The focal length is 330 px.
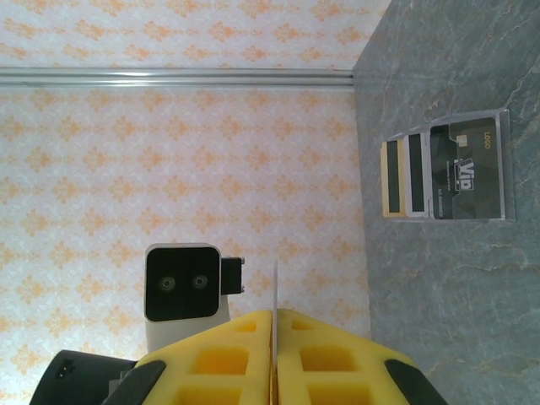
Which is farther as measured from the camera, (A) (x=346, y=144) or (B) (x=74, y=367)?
(A) (x=346, y=144)

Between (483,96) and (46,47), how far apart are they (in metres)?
0.778

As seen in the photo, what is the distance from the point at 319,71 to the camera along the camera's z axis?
771 mm

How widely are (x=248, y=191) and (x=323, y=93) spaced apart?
0.992 feet

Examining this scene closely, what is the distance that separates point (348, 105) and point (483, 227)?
53.4cm

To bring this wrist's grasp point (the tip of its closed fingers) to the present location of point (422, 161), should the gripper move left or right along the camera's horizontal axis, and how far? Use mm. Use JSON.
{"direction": "right", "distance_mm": 159}

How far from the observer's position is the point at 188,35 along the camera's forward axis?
64.0 centimetres

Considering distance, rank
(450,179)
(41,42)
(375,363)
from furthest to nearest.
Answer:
(41,42), (450,179), (375,363)

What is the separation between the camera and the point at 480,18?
0.327m

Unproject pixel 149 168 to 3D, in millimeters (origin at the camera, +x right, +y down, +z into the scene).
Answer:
(-282, -72, 750)

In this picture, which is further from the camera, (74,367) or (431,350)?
(431,350)

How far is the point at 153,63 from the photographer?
73.4 cm

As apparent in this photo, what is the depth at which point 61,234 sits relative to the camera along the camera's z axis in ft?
2.353

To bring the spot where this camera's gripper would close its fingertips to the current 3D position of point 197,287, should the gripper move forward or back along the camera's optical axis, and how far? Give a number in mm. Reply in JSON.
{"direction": "forward", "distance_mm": 96}

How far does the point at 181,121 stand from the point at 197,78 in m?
0.104

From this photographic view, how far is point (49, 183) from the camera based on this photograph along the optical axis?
2.396 ft

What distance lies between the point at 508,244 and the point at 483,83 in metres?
0.158

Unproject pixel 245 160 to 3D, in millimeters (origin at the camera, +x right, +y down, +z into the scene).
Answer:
(-66, -90, 766)

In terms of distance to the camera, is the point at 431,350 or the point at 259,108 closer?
the point at 431,350

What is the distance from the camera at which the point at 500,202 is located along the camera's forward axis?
11.63 inches

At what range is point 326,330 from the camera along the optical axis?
75 mm

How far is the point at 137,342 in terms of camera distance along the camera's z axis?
0.700 metres

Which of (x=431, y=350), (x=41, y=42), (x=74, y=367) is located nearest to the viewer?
(x=74, y=367)

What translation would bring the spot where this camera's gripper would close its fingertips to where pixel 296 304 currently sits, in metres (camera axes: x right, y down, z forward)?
(0.051, 0.196, 0.636)

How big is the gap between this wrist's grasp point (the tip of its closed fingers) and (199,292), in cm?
10.7

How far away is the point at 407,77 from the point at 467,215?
0.850 ft

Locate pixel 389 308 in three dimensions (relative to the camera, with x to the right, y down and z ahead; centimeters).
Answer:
(19.8, 18.6, 56.2)
